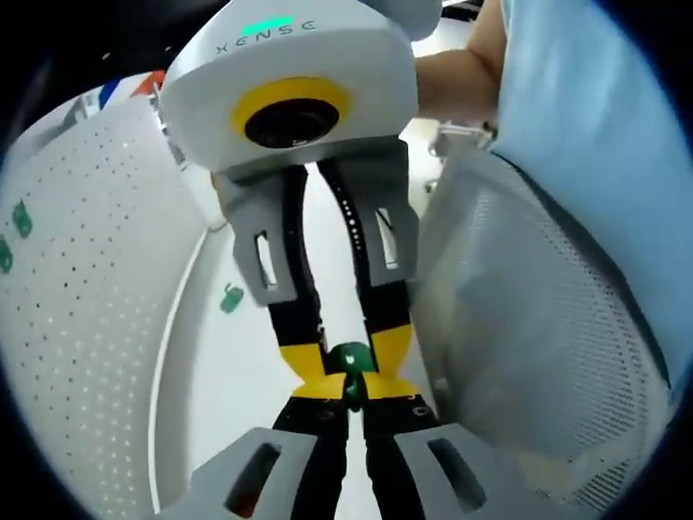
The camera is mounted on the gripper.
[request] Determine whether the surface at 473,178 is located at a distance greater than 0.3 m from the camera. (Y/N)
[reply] N
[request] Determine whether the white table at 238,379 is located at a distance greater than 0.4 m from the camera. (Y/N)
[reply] N
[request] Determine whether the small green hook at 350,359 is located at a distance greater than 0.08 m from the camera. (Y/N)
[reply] Y
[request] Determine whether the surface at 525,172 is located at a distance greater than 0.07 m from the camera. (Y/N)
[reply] Y
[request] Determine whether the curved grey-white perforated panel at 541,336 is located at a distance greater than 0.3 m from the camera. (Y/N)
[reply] N
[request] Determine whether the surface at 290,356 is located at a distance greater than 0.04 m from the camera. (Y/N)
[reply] Y
